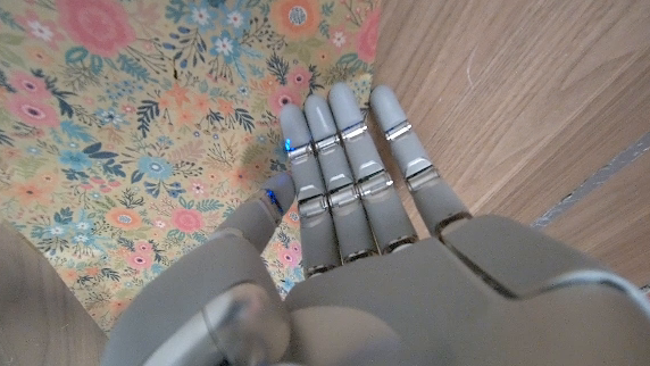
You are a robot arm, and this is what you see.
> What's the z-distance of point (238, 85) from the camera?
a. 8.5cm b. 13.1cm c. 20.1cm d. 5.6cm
b.
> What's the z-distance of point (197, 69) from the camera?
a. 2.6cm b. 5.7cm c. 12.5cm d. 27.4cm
c.
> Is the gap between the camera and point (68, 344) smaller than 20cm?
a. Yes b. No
b.
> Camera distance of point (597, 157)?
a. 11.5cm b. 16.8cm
b.
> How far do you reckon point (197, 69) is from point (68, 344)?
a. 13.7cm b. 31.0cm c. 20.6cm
b.
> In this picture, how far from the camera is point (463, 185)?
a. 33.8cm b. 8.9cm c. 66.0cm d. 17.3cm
d.
